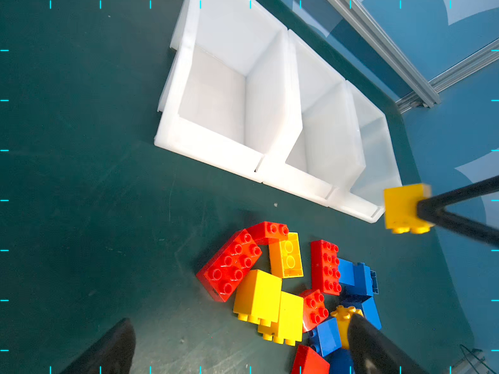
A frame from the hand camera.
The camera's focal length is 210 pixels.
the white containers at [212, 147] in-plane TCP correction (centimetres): left: 2.4, then up: 3.4
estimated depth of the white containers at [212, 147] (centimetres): 20.2
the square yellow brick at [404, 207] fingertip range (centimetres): 19.1
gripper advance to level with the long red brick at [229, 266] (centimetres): 8.8
